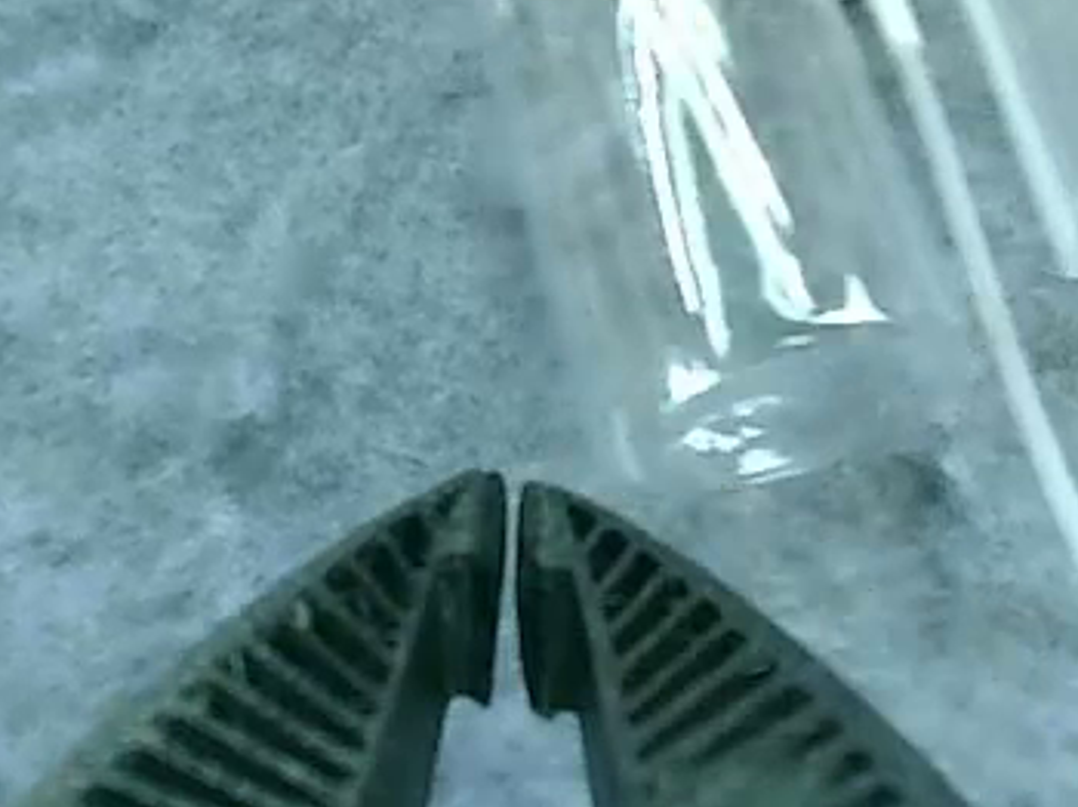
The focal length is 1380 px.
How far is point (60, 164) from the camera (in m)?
0.190
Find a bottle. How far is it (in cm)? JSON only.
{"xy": [746, 278], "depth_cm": 17.1}
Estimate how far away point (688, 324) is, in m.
0.169
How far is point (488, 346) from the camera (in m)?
0.172
